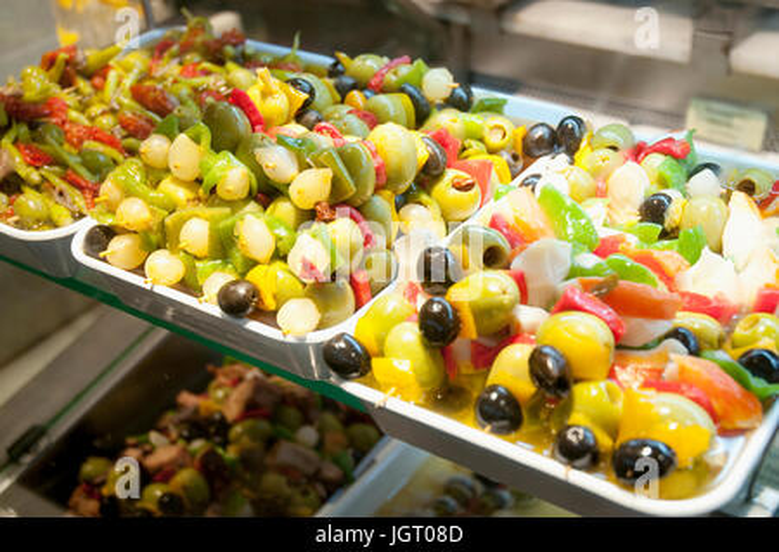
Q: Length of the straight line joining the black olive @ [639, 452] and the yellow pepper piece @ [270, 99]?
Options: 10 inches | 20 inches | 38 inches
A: 10 inches
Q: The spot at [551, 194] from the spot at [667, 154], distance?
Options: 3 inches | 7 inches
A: 3 inches
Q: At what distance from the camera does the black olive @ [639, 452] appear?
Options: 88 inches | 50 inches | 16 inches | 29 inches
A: 16 inches
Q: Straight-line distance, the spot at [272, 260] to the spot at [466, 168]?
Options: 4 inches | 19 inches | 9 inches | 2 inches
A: 4 inches
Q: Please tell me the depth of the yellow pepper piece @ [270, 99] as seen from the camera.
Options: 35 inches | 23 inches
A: 23 inches
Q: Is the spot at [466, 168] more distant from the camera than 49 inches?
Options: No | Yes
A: No
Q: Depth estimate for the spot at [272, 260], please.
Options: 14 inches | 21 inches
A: 21 inches
